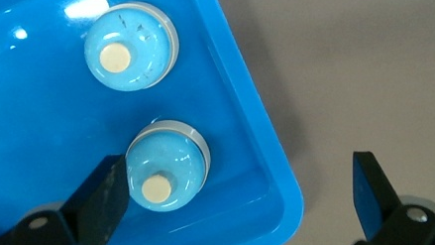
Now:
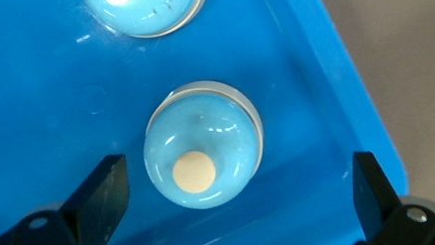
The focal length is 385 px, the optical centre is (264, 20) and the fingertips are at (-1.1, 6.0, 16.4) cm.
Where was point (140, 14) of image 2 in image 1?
[126, 80]
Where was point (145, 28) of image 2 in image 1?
[129, 88]
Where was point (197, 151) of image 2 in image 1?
[159, 174]
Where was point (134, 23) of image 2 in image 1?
[122, 85]
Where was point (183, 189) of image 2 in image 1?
[149, 200]
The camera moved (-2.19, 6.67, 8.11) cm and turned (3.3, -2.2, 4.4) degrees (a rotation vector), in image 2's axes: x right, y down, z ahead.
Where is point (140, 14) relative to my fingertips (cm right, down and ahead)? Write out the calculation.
Match in image 1: (126, 80)
Lens distortion: small
Without the rotation = (126, 80) rotated by (-3.3, 2.2, -4.4) degrees = (147, 112)
Parallax in y = 112 - 14 = 98 px
Pixels from centre = 112 - 20 = 92 px
Depth = (focal length × move down - pixels from centre × move ahead) / parallax = (385 × 6.67 - 92 × 8.11) / 98 = (2567.95 - 746.12) / 98 = 1821.83 / 98 = 18.6 cm
Right of the camera = (x - centre x) × depth / focal length = (140 - 264) × 18.6 / 385 = -6.0 cm
Down from the camera = (y - centre y) × depth / focal length = (14 - 20) × 18.6 / 385 = -0.3 cm
From the fingertips = (right, down, depth) - fingertips = (-6.0, -0.3, 18.6) - (-1.1, 6.0, 16.4) = (-4.9, -6.3, 2.2) cm
Between the fingers? no
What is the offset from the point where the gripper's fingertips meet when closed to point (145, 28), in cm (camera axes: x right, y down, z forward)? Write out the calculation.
Match in image 1: (129, 88)
Lens distortion: small
Without the rotation = (129, 88) rotated by (-3.3, 2.2, -4.4) degrees = (150, 120)
Parallax in y = 120 - 28 = 92 px
Pixels from centre = 120 - 20 = 100 px
Depth = (focal length × move down - pixels from centre × move ahead) / parallax = (385 × 6.67 - 100 × 8.11) / 92 = (2567.95 - 811) / 92 = 1756.95 / 92 = 19.1 cm
Right of the camera = (x - centre x) × depth / focal length = (145 - 264) × 19.1 / 385 = -5.9 cm
Down from the camera = (y - centre y) × depth / focal length = (28 - 20) × 19.1 / 385 = 0.4 cm
From the fingertips = (right, down, depth) - fingertips = (-5.9, 0.4, 19.1) - (-1.1, 6.0, 16.4) = (-4.8, -5.6, 2.7) cm
Between the fingers? no
